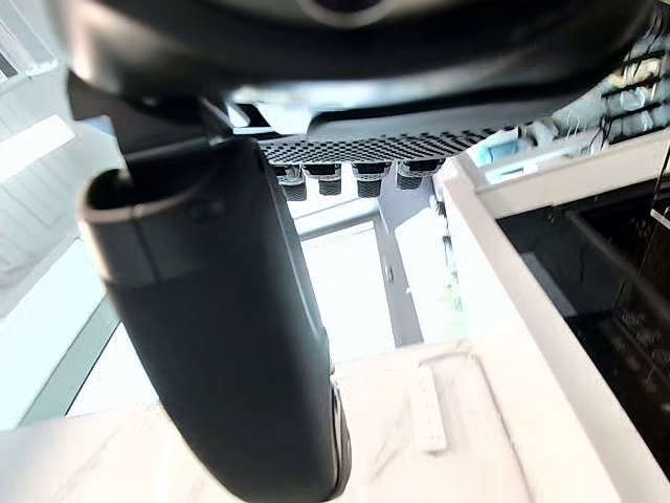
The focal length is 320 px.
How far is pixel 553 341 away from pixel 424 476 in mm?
628

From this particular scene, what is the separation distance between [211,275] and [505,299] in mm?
479

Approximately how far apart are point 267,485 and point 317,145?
81 mm

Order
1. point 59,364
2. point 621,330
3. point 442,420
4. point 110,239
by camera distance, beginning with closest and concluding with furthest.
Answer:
point 110,239 < point 621,330 < point 442,420 < point 59,364

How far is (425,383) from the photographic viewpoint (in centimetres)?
94.2

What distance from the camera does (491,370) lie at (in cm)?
76.9

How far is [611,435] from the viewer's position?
281 millimetres

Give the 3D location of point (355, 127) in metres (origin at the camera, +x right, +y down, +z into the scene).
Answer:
(0.003, -0.025, 0.062)

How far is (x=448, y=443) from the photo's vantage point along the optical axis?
2.703 feet

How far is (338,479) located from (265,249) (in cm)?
6.4

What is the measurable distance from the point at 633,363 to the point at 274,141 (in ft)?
1.548

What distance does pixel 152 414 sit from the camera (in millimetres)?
1189

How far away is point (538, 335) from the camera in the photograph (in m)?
0.374

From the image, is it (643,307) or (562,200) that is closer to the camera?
(643,307)

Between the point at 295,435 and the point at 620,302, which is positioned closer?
the point at 295,435

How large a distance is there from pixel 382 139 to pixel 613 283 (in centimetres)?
51.1

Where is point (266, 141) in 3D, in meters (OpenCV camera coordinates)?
(-0.019, -0.029, 0.080)

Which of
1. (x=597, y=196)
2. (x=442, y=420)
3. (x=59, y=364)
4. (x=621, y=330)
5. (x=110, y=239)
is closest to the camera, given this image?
(x=110, y=239)

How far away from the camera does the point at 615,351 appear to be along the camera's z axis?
0.370 meters

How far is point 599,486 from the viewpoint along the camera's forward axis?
281 millimetres

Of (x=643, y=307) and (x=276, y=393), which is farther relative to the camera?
(x=643, y=307)

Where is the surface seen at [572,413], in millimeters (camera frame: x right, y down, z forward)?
(228, 155, 309)

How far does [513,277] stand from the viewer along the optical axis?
443 mm
